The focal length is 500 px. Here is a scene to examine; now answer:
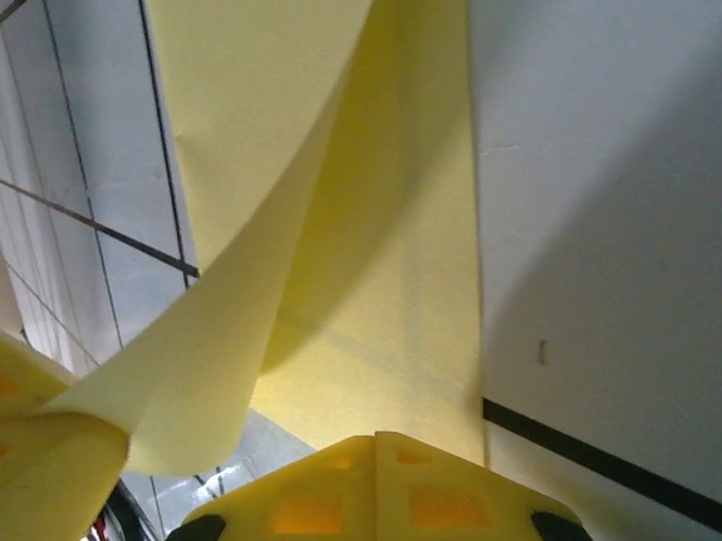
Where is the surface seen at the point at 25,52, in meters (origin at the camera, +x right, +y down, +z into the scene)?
(-0.167, -0.109, 0.247)

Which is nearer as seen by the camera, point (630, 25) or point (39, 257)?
point (630, 25)

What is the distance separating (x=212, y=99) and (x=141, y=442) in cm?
8.0

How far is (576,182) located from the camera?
61mm

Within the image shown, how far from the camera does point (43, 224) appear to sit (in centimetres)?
33.1

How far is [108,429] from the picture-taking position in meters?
0.08

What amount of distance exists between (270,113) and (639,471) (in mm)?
91

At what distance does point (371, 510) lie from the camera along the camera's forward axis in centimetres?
6.4

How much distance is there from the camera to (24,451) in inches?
2.66

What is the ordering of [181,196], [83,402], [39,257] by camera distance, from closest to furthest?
[83,402]
[181,196]
[39,257]

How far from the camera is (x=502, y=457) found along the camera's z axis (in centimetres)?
8.0

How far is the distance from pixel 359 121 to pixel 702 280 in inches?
2.21

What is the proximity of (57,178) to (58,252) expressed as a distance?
0.227 ft

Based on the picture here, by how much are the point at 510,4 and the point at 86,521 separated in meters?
0.10

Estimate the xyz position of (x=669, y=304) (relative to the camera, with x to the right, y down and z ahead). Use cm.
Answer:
(3.5, 0.4, 5.6)

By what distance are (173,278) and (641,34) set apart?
0.15 m

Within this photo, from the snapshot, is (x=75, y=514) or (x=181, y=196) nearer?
(x=75, y=514)

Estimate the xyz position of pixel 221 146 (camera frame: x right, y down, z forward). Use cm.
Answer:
(-3.5, -3.1, 12.4)

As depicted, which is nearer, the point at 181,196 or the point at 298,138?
the point at 298,138

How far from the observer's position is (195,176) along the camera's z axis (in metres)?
0.14

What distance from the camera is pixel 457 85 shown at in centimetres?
7.0

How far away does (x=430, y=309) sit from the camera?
84mm

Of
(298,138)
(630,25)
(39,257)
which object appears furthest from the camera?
(39,257)
